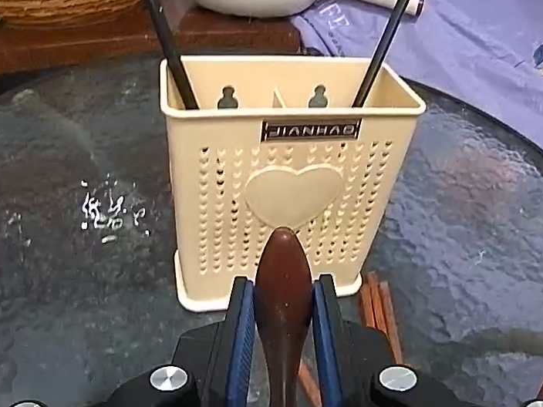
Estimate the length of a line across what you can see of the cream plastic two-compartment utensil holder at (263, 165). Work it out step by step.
Physical size ~ 13.0 cm
Edge pixels: (171, 186), (400, 165)
Apparent size = sqrt((400 - 171)**2 + (186 - 165)**2) = 230 px
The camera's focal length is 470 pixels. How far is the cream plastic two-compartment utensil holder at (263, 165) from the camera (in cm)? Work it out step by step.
Distance = focal length * physical size / apparent size = 470 * 13.0 / 230 = 26.6 cm
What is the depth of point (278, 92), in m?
0.30
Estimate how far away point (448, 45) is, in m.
0.80
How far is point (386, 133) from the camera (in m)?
0.25
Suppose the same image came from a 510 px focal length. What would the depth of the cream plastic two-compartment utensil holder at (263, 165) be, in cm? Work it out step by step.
Distance = focal length * physical size / apparent size = 510 * 13.0 / 230 = 28.8 cm
